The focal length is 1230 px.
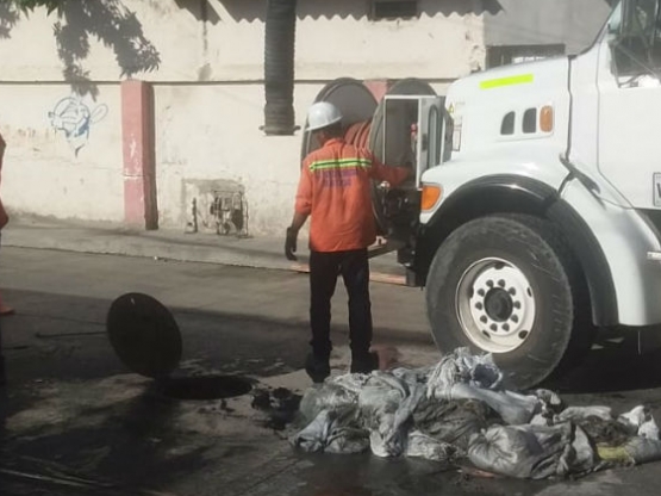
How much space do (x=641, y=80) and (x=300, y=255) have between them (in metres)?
6.81

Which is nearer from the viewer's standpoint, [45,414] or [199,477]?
[199,477]

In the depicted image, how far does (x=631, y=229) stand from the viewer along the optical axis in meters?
6.67

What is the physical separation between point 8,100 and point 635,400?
454 inches

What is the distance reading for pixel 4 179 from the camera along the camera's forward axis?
16.8 metres

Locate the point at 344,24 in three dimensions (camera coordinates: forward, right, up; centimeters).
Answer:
(1360, 16, 246)

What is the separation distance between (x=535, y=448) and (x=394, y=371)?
1129 mm

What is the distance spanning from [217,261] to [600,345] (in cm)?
629

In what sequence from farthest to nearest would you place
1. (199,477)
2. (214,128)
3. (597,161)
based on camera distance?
(214,128) > (597,161) > (199,477)

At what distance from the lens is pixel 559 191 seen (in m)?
6.84

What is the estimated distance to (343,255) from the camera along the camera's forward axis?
731 centimetres

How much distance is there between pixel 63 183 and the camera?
16.1 m

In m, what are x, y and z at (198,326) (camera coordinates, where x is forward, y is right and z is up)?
(9.50, -1.02, -0.60)

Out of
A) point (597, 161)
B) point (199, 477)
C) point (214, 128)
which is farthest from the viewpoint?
point (214, 128)

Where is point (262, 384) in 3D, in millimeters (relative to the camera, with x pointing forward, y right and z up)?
(7545, -416, -836)

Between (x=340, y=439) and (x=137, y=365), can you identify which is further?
(x=137, y=365)

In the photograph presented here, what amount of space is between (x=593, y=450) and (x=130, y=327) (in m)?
3.02

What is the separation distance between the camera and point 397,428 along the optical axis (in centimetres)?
600

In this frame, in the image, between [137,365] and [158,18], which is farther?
[158,18]

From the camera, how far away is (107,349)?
337 inches

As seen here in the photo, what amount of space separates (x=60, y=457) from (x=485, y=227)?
2.68m

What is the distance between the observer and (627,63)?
262 inches

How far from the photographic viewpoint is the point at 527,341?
6.97 m
